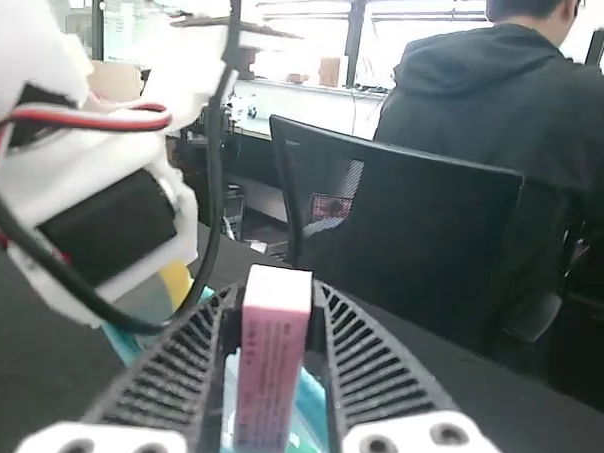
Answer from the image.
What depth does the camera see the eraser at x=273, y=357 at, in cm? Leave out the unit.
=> 12.9
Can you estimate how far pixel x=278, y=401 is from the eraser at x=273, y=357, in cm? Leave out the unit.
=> 1.9
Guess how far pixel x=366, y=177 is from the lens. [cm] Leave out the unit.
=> 75.7
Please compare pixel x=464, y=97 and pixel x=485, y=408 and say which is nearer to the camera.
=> pixel x=485, y=408
